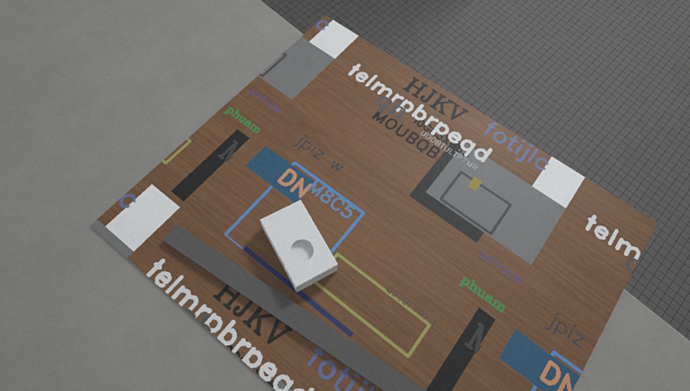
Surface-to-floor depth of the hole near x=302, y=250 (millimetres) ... 5 mm
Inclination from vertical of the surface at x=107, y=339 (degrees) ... 90 deg
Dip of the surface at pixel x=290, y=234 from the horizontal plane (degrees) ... 0 deg
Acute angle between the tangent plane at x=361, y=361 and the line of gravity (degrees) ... 90 deg
